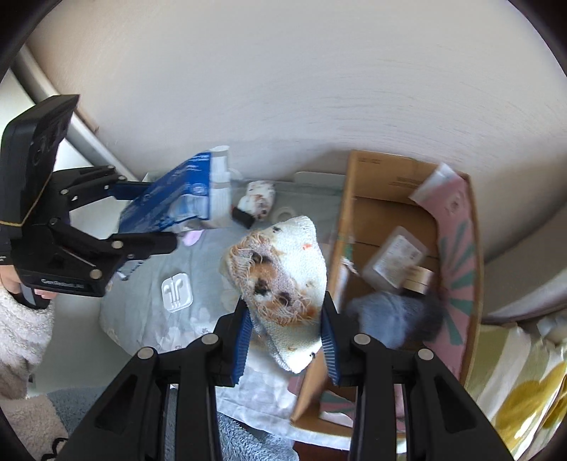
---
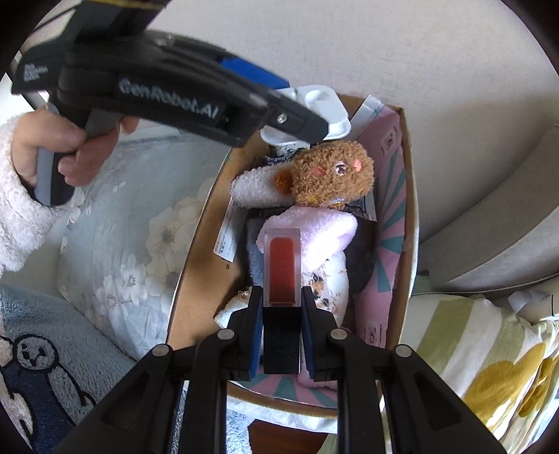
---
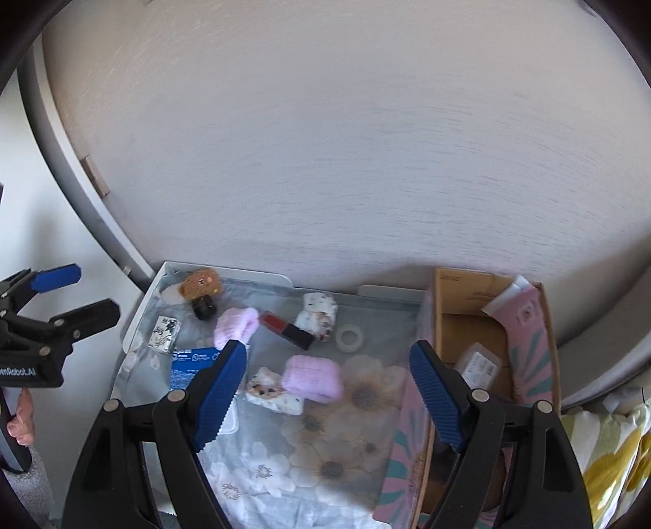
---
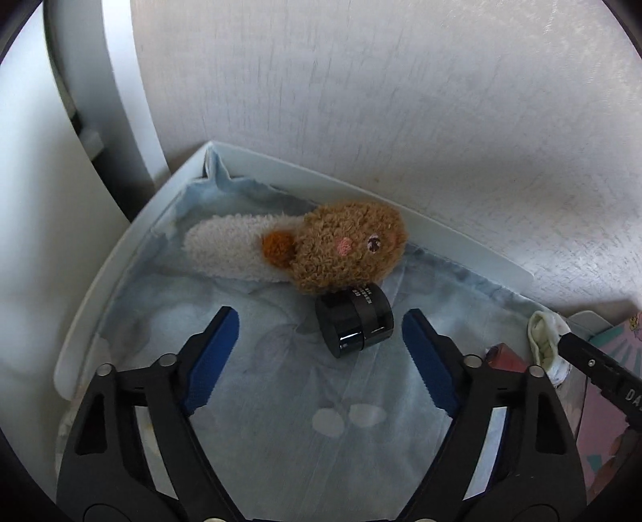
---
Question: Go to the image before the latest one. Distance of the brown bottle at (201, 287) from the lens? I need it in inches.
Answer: 15.0 inches

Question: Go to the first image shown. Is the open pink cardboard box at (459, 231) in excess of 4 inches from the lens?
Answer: Yes

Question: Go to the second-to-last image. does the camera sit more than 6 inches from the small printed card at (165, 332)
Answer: Yes

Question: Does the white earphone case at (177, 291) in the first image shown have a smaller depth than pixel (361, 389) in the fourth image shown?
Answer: No

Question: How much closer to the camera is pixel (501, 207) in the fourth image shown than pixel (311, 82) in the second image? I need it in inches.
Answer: 3.2 inches

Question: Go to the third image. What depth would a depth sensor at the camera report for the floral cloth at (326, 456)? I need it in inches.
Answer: 9.9 inches

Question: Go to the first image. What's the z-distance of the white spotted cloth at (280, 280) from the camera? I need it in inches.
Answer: 4.4 inches

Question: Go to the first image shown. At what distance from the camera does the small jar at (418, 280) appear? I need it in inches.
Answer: 8.1 inches

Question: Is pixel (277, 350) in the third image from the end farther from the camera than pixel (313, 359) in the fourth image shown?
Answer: No

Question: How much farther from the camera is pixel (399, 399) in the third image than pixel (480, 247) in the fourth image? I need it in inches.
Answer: 4.7 inches

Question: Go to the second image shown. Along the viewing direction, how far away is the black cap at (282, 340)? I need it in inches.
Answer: 4.0 inches

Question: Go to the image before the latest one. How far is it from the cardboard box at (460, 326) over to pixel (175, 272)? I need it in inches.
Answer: 20.2 inches

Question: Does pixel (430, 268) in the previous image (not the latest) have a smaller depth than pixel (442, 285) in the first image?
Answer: No

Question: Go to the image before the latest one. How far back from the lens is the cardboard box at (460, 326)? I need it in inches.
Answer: 12.8 inches

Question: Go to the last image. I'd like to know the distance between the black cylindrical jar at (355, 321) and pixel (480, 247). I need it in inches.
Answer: 4.8 inches

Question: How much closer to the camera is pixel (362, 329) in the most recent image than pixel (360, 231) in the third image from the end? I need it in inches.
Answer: 2.7 inches

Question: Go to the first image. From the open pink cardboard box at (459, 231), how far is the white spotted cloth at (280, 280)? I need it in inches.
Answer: 9.7 inches

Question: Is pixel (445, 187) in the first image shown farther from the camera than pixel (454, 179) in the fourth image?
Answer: Yes

